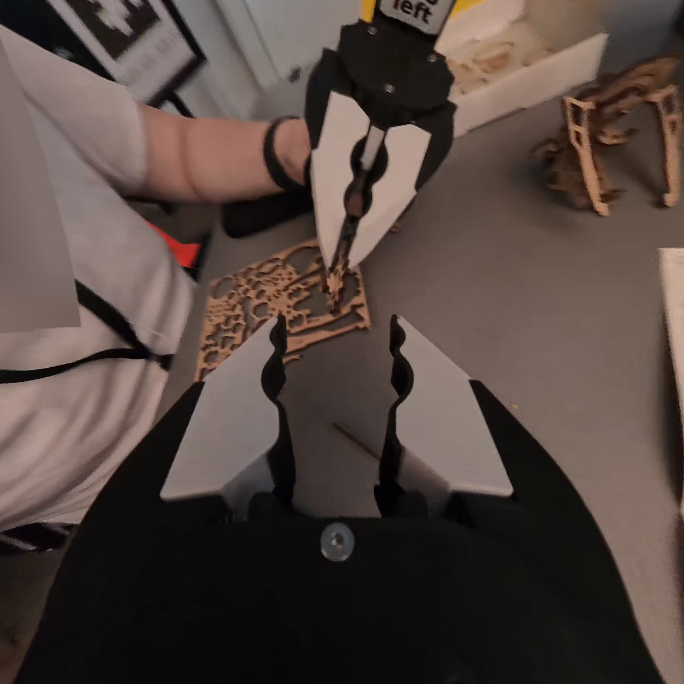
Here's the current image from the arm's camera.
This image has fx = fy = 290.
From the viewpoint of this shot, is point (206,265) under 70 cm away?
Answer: Yes.
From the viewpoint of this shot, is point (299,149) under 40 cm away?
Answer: Yes.
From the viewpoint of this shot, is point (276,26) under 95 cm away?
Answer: No.
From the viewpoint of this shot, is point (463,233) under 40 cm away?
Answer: Yes.
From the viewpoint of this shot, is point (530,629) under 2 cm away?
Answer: No.
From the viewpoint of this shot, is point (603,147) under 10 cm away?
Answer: No.
